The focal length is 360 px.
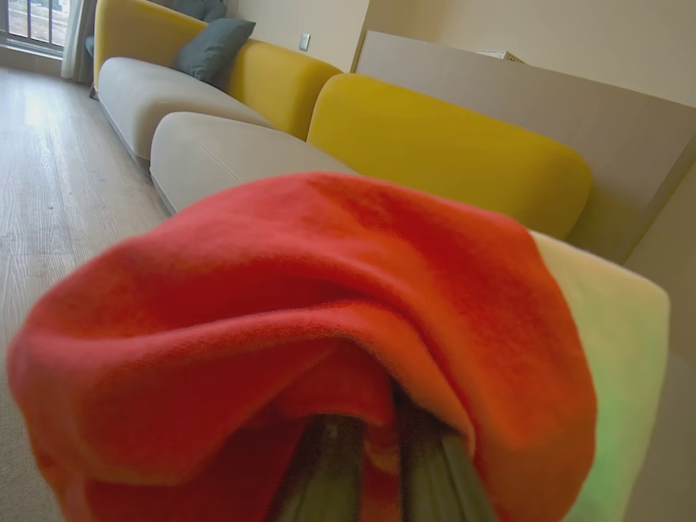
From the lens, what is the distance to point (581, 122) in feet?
3.223

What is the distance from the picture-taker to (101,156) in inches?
63.40

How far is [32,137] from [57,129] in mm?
173

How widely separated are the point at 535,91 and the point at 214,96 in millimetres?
1325

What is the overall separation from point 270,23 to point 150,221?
191.7 centimetres

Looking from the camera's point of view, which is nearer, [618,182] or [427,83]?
[618,182]

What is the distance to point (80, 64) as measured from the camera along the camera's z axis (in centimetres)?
267.2

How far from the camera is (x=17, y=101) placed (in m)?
1.944

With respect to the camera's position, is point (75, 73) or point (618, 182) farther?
point (75, 73)

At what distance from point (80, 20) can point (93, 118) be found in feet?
3.695

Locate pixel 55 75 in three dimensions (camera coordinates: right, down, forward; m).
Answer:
(-2.138, -1.362, 2.708)

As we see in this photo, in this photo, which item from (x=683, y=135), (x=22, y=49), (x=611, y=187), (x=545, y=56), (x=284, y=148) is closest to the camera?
(x=683, y=135)

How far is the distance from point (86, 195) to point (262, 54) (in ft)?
3.579

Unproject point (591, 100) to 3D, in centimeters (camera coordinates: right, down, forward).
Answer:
(69.8, -46.2, 96.1)

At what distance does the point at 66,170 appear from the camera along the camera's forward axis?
140.0cm

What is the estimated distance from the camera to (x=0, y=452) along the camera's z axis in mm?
225

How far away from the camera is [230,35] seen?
2.016 m

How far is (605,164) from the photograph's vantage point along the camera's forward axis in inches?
36.64

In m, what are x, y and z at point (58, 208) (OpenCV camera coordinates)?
(-0.895, -0.163, 1.163)

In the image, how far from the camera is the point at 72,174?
1.392m

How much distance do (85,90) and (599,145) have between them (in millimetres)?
3075

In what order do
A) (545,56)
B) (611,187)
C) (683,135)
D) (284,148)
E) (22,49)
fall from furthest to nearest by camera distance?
(22,49) > (545,56) > (284,148) > (611,187) > (683,135)

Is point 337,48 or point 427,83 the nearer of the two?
point 427,83
